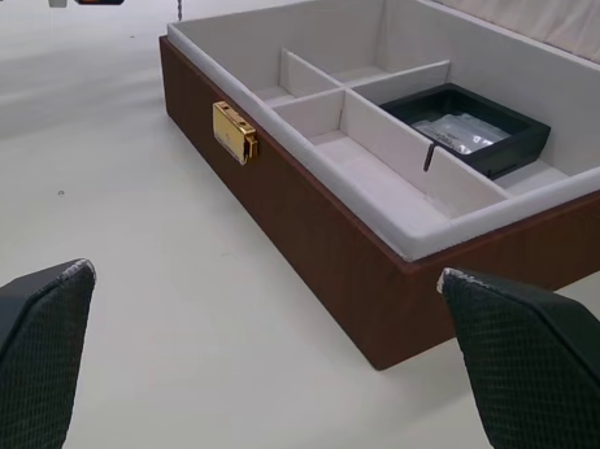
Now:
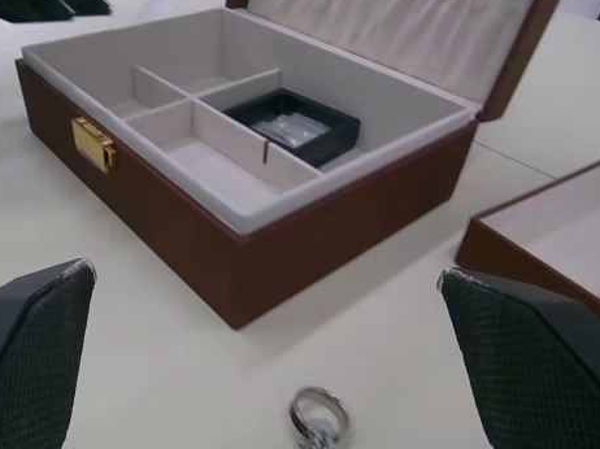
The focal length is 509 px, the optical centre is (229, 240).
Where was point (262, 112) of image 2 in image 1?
[424, 109]
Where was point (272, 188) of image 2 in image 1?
[432, 202]
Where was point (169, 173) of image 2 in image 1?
[320, 173]
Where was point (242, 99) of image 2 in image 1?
[401, 93]
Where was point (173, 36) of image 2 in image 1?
[328, 19]
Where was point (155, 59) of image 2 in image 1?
[305, 43]
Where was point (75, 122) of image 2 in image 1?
[216, 107]
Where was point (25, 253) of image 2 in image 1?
[147, 244]
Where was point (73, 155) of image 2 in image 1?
[210, 143]
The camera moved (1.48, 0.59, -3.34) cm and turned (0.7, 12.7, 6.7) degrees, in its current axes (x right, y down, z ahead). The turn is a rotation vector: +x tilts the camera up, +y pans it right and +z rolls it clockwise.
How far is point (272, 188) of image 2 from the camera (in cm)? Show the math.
Match in image 1: (432, 202)
Lens distortion: small
Corrected for the turn = (432, 202) rotated by (-0.7, -12.7, -6.7) degrees = (305, 195)
Parallax in x = 305 - 272 = 33 px
Pixels from centre = 305 - 229 = 76 px
Depth = (focal length * move right - pixels from centre * move ahead) / parallax = (509 * 1.48 - 76 * (-3.34)) / 33 = (753.32 - (-253.84)) / 33 = 1007.16 / 33 = 30.5 cm
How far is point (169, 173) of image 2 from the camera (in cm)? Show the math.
Match in image 1: (320, 173)
Lens distortion: small
Corrected for the turn = (320, 173) rotated by (-0.7, -12.7, -6.7) degrees = (198, 177)
Parallax in x = 198 - 169 = 29 px
Pixels from centre = 198 - 229 = -31 px
Depth = (focal length * move right - pixels from centre * move ahead) / parallax = (509 * 1.48 - (-31) * (-3.34)) / 29 = (753.32 - 103.54) / 29 = 649.78 / 29 = 22.4 cm
